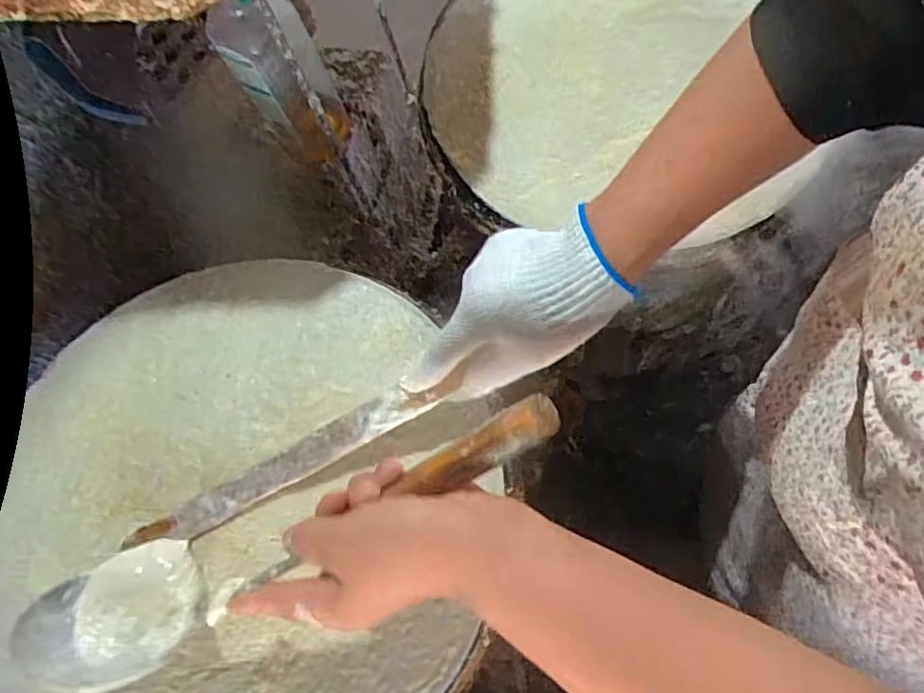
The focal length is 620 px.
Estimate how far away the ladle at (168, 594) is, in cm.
36.4
